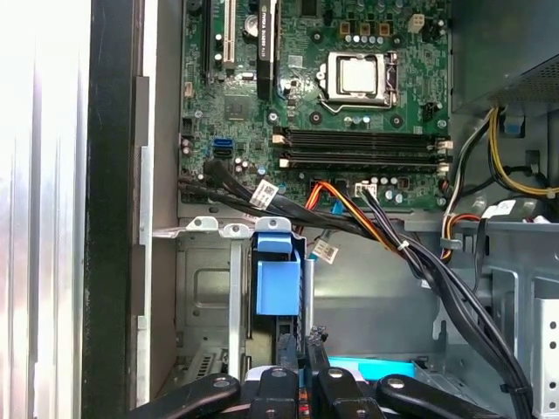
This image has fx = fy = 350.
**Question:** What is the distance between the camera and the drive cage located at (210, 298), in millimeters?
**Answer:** 317

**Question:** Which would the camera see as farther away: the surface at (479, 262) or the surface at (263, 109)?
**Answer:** surface at (263, 109)

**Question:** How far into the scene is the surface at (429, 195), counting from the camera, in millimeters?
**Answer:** 319

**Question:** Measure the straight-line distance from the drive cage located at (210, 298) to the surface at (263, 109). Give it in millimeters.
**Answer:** 178

